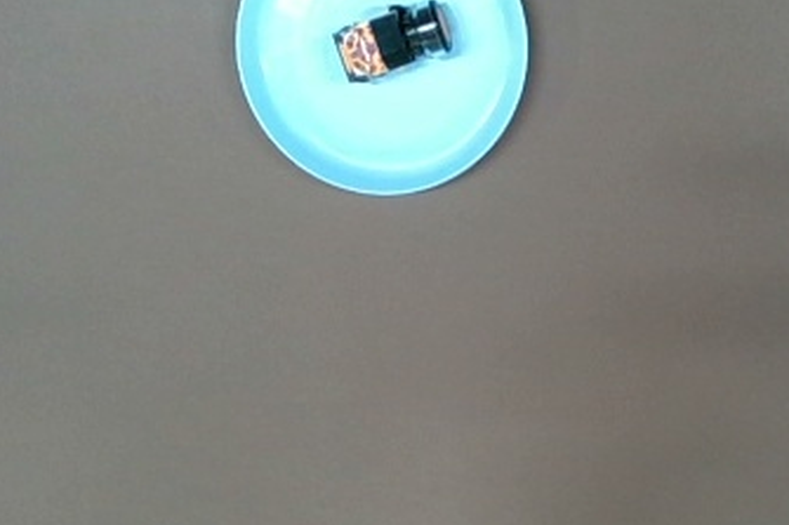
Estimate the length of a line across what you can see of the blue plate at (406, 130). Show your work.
Actual span ≈ 18.4 cm
Edge pixels: (236, 45), (526, 45)
Span in the image = 526 - 236 = 290 px
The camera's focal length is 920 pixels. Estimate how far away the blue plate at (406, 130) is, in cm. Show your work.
Distance from the camera = focal length × actual span / span in the image = 920 × 18.4 / 290 = 58.4 cm
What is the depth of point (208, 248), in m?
0.63
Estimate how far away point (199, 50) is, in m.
0.60
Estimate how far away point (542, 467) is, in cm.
65.3
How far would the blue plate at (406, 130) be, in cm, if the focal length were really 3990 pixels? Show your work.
Distance from the camera = focal length × actual span / span in the image = 3990 × 18.4 / 290 = 253.2 cm
